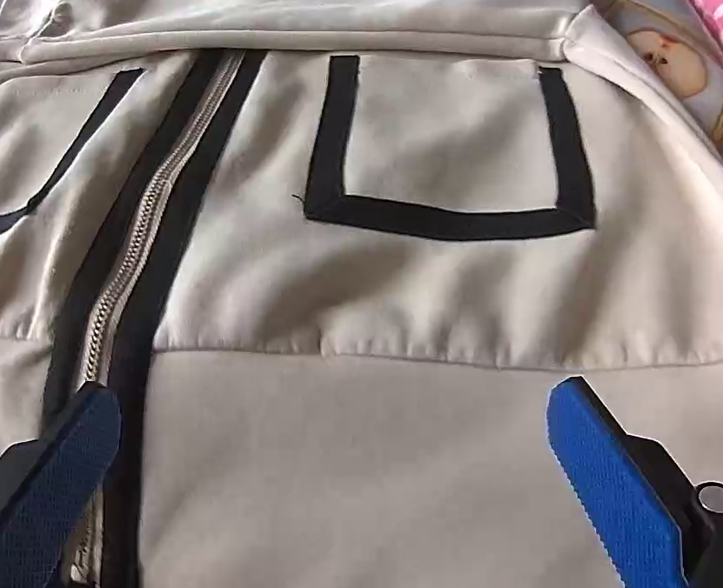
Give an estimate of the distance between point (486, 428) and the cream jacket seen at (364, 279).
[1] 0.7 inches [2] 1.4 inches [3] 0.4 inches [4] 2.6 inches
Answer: [4]
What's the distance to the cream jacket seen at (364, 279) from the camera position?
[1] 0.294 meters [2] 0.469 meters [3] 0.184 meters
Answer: [3]
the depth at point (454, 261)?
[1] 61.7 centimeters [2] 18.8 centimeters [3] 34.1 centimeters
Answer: [2]
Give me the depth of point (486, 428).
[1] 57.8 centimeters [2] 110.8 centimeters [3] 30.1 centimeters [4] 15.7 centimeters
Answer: [4]
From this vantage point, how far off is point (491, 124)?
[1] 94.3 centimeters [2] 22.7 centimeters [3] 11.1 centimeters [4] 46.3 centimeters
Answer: [2]
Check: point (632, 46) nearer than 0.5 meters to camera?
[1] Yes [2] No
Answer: [1]
